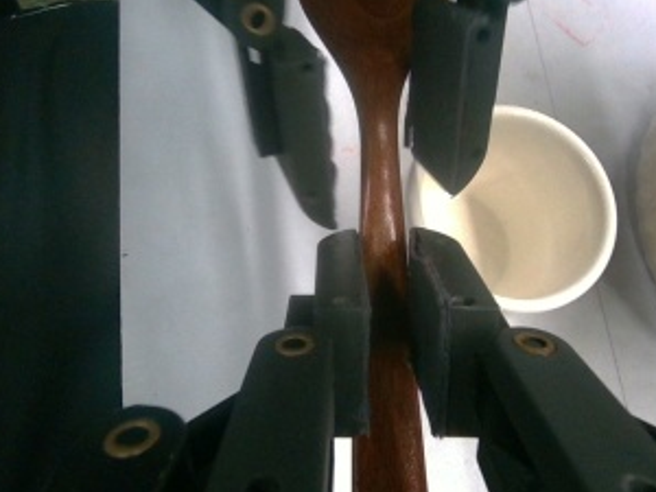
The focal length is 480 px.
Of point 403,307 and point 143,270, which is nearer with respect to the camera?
point 403,307

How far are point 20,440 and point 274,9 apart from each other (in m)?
0.263

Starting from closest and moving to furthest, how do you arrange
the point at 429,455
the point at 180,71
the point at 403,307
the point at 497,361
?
the point at 497,361 → the point at 403,307 → the point at 429,455 → the point at 180,71

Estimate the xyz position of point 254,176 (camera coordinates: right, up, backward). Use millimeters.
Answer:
(-32, 30, -207)

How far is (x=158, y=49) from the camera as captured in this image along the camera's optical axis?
0.218 m

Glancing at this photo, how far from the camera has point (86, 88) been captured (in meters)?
0.299

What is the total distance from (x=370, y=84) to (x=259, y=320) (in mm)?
122

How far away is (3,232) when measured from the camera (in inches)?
10.42

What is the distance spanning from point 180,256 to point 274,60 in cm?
13.2

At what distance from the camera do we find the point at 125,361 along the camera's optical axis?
0.612 feet

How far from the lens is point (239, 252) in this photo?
0.653 ft

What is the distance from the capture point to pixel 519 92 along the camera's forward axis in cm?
22.5

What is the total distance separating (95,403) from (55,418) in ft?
0.066

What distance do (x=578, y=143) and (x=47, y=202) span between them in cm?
27.0

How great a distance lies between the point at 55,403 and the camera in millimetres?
251

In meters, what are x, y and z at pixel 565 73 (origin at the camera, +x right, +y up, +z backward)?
(0.117, 0.085, -0.229)

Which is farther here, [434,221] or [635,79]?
[635,79]

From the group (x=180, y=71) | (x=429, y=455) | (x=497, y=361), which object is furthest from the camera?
(x=180, y=71)

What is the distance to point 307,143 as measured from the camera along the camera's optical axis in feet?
0.301

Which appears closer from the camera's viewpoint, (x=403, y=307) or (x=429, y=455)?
(x=403, y=307)

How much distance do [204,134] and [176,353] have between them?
94 millimetres

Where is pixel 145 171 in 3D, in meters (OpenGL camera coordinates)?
(-0.078, 0.032, -0.204)

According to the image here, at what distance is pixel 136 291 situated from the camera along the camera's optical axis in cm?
19.3
